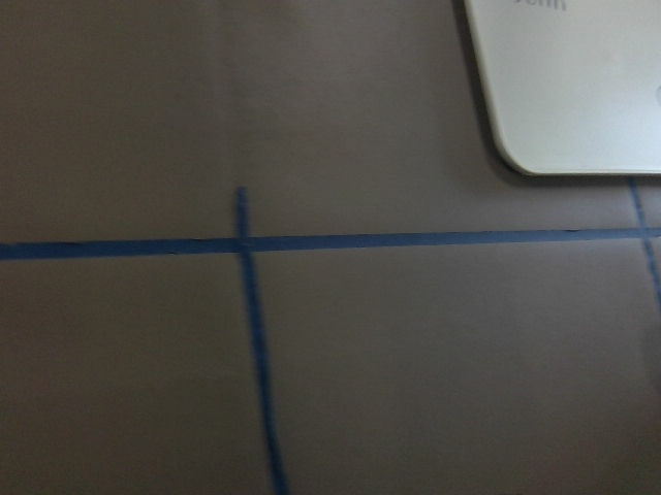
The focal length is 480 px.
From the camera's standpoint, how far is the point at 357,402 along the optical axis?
327 mm

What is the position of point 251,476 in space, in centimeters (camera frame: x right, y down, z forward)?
(-4.9, 13.9, 29.5)

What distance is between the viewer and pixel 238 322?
1.020ft

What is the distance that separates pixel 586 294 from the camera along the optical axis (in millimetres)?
417

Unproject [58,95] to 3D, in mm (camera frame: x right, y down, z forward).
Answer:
(-172, -98, 301)

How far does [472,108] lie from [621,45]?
0.220 m

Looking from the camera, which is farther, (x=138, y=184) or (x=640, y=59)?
(x=640, y=59)

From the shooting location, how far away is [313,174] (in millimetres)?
350

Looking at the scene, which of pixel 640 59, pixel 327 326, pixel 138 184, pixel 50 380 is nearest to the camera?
pixel 50 380

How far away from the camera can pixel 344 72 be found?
1.238 feet

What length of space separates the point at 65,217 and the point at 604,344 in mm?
427

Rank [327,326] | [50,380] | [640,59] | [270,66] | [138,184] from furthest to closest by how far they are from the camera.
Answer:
[640,59]
[270,66]
[327,326]
[138,184]
[50,380]

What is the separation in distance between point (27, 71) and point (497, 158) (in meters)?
0.352

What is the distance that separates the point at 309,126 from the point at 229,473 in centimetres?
24.1

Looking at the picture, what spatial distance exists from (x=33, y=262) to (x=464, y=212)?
0.304 m

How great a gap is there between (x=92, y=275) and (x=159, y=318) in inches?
1.83

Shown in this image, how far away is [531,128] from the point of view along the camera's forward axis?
0.428 metres

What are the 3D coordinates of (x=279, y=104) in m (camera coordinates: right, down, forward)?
(-0.038, -0.107, 0.352)

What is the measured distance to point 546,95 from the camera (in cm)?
44.6

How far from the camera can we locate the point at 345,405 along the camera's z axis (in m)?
0.324

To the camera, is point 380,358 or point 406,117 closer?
point 380,358

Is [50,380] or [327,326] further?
[327,326]

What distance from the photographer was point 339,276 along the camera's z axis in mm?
341
